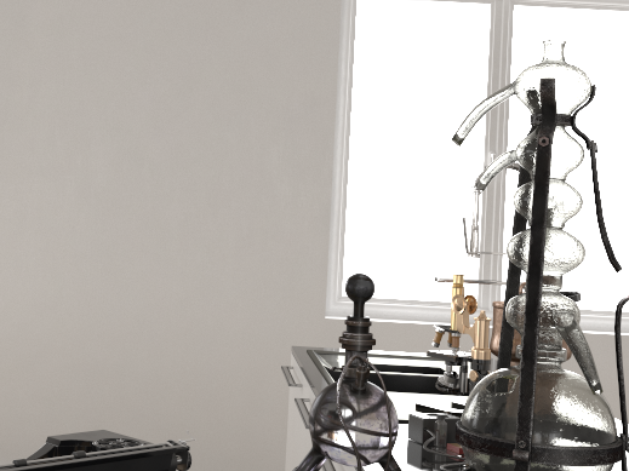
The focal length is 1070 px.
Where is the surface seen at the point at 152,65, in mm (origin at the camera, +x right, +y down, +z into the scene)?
(-817, -854, 5311)

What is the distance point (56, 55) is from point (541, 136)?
13.7 ft

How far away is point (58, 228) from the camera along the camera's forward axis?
5277 mm

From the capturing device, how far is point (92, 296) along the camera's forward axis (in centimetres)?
529

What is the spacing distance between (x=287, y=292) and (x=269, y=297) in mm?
94

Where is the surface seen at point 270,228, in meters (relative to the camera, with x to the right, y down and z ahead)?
(-0.22, -0.04, 5.37)

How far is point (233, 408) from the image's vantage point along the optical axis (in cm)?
536

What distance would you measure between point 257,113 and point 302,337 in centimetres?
114

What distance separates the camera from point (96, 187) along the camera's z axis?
5.29m

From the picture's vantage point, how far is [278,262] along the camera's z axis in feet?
17.6

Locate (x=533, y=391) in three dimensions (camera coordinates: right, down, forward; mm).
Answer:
(284, 203, 1443)

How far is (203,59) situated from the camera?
5.33 metres

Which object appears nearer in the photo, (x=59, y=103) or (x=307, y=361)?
(x=307, y=361)

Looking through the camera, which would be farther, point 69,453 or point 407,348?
point 407,348

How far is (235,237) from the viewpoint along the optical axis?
535 cm

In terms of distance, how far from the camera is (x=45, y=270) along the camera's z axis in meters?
5.27

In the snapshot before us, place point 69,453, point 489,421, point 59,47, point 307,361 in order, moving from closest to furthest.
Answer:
1. point 69,453
2. point 489,421
3. point 307,361
4. point 59,47

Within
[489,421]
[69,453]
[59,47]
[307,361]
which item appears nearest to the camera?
[69,453]

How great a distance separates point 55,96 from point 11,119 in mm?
248

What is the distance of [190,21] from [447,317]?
6.59ft

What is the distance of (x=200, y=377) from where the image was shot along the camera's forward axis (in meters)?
5.34

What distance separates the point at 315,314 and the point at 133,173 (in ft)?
3.77
